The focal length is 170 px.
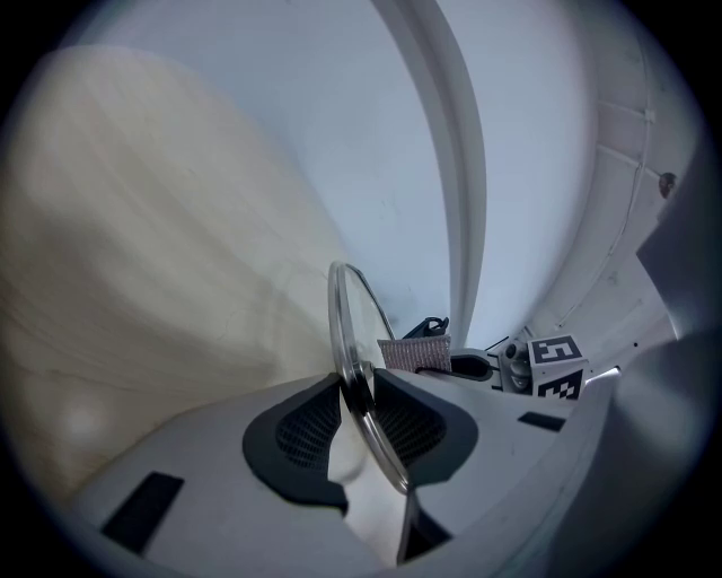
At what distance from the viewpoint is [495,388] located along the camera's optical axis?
0.14 m

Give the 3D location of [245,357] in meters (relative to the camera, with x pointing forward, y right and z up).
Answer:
(0.099, -0.079, -0.049)

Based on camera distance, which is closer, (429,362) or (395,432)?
(395,432)

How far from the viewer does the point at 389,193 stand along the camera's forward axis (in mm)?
739

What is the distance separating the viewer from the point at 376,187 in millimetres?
713

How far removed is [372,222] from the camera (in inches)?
32.53

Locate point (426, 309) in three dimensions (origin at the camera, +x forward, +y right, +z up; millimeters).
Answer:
(1421, 586, -209)

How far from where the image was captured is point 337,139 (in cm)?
54.9

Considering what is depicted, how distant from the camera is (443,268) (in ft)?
3.69

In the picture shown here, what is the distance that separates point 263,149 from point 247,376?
443mm

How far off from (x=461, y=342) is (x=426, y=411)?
2248 mm

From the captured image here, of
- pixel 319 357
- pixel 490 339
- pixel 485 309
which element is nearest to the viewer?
pixel 319 357

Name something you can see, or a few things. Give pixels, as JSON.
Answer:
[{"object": "lid", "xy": [339, 322]}]

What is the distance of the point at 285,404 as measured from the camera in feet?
0.22

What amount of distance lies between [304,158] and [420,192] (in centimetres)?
55.5

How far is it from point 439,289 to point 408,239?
22.49 inches

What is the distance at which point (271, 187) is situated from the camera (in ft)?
0.86
